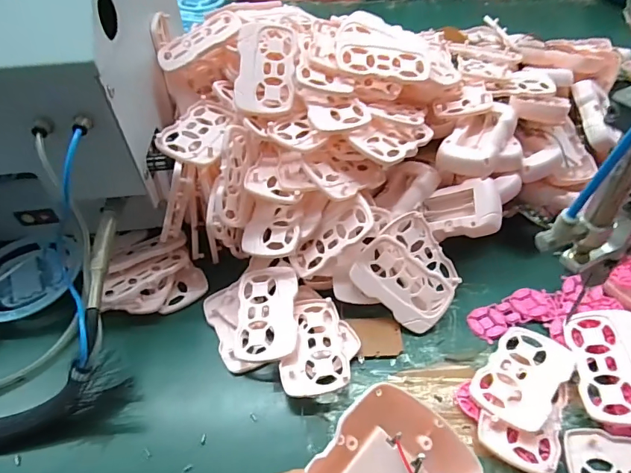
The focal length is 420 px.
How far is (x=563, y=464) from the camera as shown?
29.9 centimetres

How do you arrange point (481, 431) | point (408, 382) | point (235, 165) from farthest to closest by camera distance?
point (235, 165)
point (408, 382)
point (481, 431)

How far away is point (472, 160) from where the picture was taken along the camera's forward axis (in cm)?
37.8

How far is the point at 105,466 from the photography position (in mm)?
319

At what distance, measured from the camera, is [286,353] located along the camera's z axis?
1.131 feet

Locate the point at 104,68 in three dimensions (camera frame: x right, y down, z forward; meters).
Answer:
(-0.154, -0.123, 0.308)

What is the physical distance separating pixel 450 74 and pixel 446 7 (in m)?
0.588

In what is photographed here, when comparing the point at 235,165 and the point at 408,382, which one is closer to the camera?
the point at 408,382

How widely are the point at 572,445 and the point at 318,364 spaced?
0.194 metres

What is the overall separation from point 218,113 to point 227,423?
277mm

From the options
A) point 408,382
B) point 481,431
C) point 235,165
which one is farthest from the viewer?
point 235,165

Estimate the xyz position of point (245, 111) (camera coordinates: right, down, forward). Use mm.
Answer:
(-64, -113, 382)

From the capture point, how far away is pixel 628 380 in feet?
1.046

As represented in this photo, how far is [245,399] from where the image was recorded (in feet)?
1.110

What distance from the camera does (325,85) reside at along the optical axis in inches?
14.98

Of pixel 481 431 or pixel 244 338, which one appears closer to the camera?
pixel 481 431

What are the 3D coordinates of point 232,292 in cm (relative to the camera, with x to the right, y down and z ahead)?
(-7.9, 5.2, 39.7)

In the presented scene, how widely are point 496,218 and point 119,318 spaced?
35.5cm

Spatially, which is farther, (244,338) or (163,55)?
(163,55)

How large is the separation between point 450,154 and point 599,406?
0.765 feet

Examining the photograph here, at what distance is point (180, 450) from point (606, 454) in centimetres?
30.8

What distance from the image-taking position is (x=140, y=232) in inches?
19.00

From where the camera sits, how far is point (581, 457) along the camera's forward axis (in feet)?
0.983
